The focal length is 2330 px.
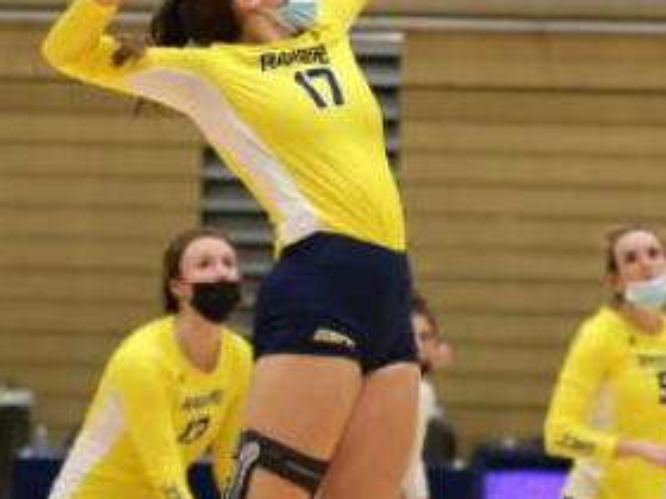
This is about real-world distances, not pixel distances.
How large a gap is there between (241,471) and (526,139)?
1547 cm

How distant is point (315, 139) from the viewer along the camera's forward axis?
18.2 ft

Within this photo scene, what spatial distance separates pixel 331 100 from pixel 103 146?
51.2 feet

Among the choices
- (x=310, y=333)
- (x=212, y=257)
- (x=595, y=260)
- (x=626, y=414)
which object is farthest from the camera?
(x=595, y=260)

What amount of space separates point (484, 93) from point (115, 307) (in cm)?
382

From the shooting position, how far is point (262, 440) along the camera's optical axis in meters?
5.42

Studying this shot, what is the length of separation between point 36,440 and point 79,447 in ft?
34.7

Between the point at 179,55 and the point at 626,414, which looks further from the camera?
the point at 626,414

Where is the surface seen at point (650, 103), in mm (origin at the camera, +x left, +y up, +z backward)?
(-2830, 1303, -20697)

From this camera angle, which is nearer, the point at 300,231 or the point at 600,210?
the point at 300,231

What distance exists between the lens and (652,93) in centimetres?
2068

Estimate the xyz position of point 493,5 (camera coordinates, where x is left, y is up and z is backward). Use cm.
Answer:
(-143, 218, -2071)

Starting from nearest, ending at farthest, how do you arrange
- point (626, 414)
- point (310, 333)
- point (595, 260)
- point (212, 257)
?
point (310, 333) → point (212, 257) → point (626, 414) → point (595, 260)

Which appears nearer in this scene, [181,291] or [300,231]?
[300,231]

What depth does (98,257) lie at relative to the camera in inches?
826

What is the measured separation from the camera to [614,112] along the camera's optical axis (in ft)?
68.0

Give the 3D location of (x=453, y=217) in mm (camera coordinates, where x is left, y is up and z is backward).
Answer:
(-1063, 284, -20590)

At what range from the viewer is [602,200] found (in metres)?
20.6

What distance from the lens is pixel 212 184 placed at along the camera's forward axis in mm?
21079

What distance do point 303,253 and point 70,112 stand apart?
1584 cm

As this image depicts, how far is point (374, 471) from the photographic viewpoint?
5522 millimetres

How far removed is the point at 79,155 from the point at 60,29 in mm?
15553

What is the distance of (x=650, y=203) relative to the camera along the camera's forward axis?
2053 centimetres
